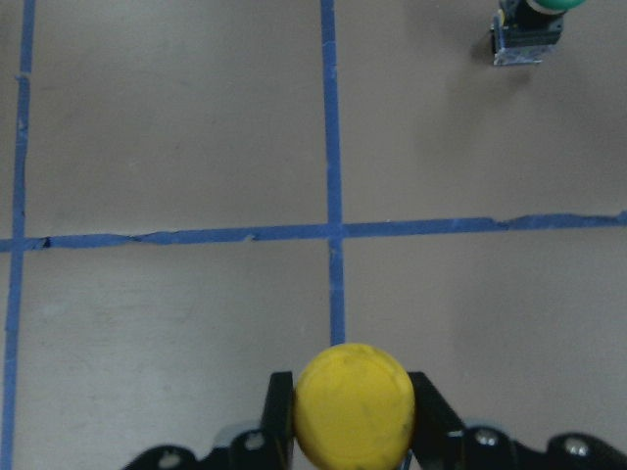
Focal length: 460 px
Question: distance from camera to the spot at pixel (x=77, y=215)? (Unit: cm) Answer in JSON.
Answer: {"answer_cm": 34}

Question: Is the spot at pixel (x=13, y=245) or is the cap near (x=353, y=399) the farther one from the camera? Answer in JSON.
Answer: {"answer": "spot at pixel (x=13, y=245)"}

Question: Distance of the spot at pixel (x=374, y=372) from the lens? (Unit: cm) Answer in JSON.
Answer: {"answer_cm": 14}

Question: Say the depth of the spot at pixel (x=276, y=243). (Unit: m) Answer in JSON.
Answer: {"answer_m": 0.32}

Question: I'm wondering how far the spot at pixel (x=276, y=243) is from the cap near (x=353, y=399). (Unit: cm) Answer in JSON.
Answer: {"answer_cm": 19}

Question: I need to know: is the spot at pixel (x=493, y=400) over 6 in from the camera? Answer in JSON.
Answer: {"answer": true}

